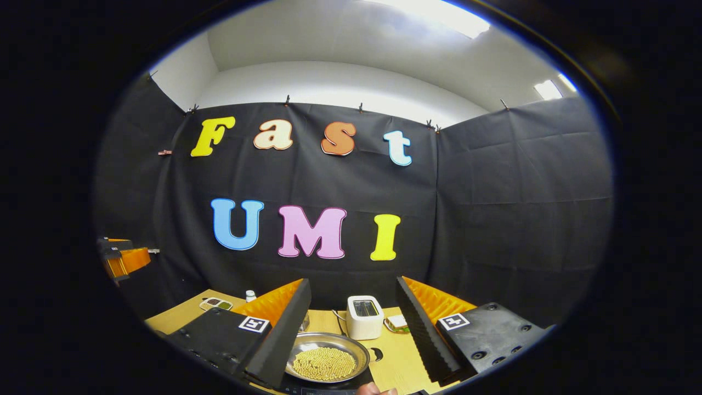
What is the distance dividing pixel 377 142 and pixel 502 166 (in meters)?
0.71

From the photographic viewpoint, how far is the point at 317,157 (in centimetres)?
82.3

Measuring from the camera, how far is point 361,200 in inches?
34.18

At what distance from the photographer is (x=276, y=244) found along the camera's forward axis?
30.73 inches

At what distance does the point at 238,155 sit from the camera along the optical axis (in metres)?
0.73

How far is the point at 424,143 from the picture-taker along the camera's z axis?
1029 millimetres

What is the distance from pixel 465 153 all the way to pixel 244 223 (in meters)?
1.28

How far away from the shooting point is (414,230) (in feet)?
3.18

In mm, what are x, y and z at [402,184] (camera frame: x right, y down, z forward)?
(278, -109, 953)

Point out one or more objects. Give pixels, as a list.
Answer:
- white toaster (364, 317)
- dark induction cooktop (323, 388)
- pot (327, 362)

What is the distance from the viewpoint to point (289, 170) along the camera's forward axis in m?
0.80

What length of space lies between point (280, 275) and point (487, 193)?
1171 mm

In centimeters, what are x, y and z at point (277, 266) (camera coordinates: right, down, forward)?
(-37.3, 36.6, 76.7)

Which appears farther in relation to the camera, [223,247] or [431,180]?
[431,180]

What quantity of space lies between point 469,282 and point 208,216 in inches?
56.36

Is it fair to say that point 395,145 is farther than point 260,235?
Yes

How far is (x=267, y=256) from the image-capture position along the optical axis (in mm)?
759
